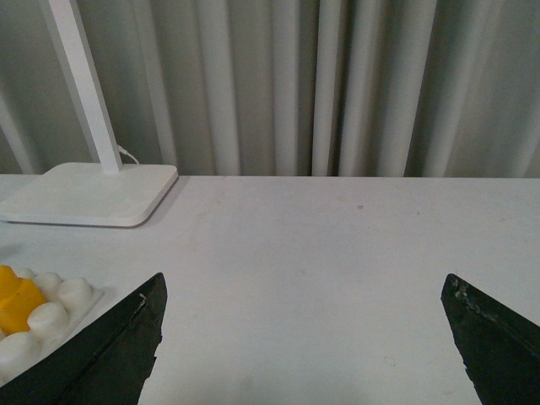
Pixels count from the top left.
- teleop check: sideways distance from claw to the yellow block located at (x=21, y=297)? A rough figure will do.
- left 0.21 m
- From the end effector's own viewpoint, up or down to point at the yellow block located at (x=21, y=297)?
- down
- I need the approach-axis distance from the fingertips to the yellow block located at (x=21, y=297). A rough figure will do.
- 0.12 m
